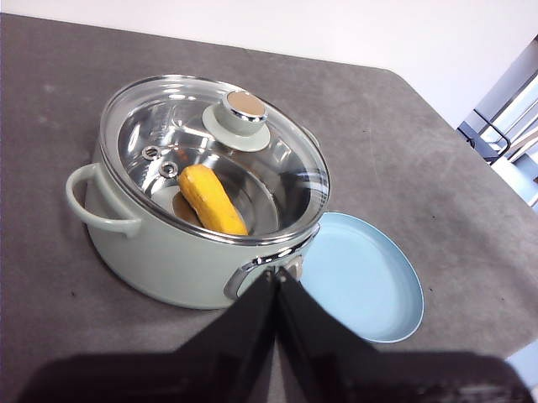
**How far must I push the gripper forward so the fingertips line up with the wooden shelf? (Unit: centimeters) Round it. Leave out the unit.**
not in this picture

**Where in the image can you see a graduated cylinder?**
not in view

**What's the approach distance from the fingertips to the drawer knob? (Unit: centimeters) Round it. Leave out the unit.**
drawer knob not visible

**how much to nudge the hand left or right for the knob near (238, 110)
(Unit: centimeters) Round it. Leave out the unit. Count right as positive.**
-3

